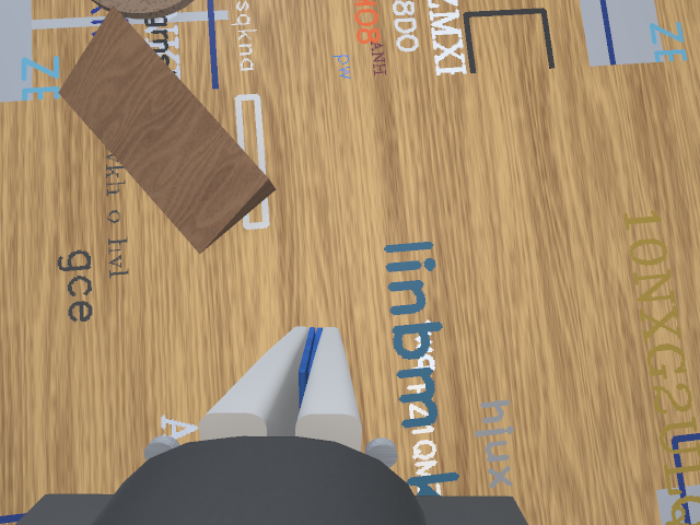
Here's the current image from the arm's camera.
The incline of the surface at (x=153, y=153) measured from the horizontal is 17°.
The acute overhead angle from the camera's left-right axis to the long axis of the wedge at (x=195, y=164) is 48°.
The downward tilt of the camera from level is 85°.
